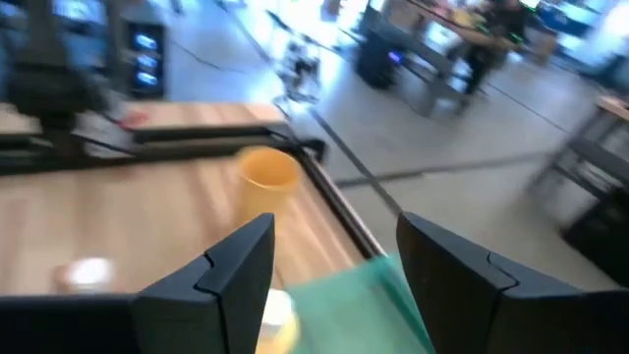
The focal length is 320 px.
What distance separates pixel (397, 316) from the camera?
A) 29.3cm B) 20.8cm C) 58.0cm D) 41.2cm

D

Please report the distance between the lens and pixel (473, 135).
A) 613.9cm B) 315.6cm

B

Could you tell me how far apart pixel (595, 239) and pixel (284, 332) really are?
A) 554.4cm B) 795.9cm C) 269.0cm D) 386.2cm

C

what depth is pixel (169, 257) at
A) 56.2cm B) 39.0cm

B

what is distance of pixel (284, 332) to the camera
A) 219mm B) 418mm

A

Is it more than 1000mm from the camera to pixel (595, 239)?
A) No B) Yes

B

